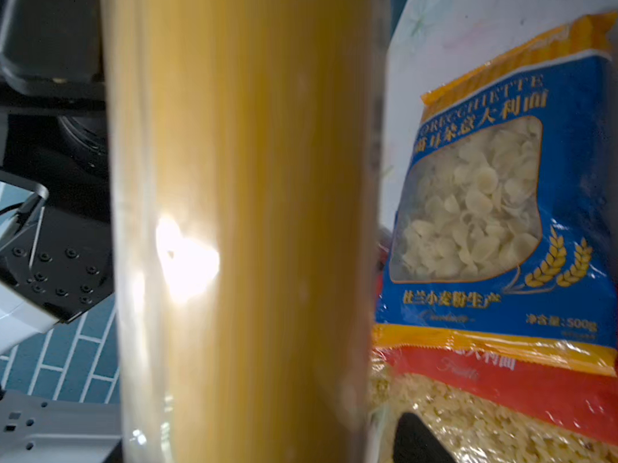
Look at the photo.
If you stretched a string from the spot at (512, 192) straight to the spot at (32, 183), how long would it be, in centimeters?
Around 30.2 centimeters.
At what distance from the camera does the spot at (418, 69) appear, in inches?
Depth: 20.9 inches.
